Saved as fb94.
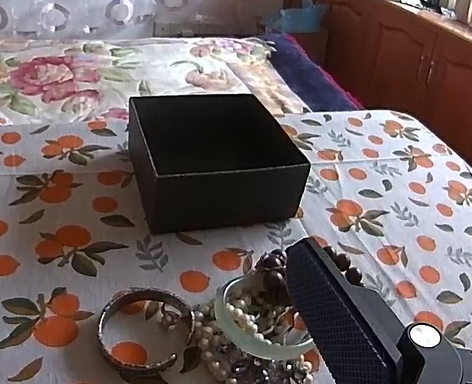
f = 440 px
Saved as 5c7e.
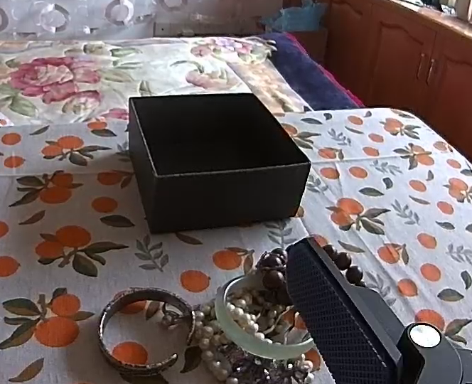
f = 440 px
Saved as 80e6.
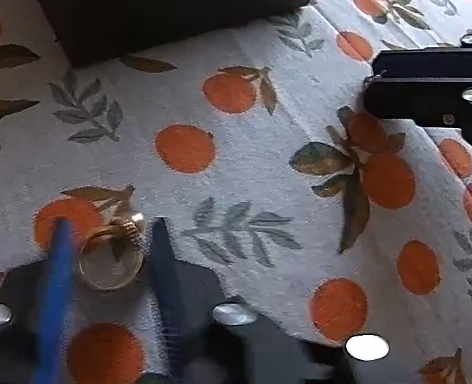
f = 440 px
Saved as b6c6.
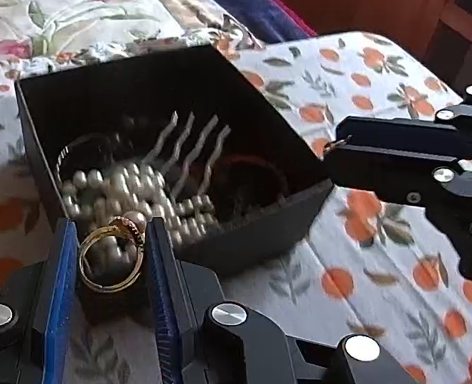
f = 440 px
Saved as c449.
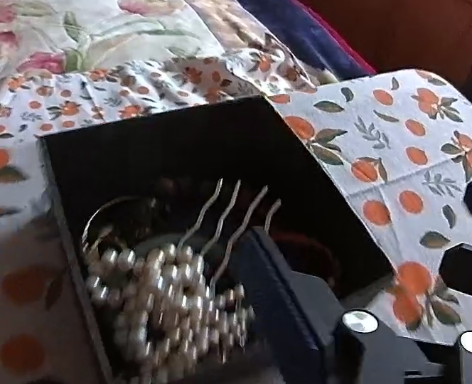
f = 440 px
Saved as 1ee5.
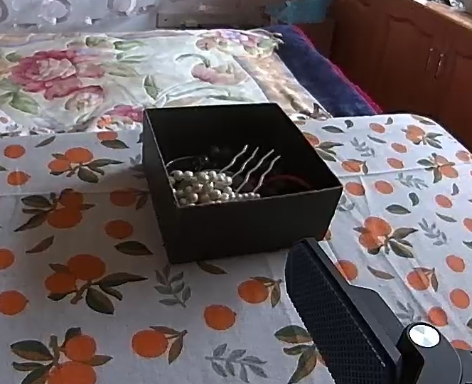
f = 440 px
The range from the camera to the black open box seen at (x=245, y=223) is 11.9 inches.
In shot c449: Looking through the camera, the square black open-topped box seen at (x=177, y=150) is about 9.2 inches away.
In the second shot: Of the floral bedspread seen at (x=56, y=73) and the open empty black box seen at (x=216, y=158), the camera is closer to the open empty black box.
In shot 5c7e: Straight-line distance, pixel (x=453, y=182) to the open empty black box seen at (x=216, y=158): 11.1 inches.
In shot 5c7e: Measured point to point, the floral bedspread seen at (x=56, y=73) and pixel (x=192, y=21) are 47.2 inches apart.
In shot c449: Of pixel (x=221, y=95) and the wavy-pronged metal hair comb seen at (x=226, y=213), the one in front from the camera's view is the wavy-pronged metal hair comb seen at (x=226, y=213).
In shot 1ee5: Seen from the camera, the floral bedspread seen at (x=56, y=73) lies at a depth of 42.6 inches.
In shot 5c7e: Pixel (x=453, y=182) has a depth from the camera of 18.3 inches.
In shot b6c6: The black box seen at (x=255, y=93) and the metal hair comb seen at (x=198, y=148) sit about 1.8 inches from each other.
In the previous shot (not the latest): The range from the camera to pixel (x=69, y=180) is 8.3 inches.
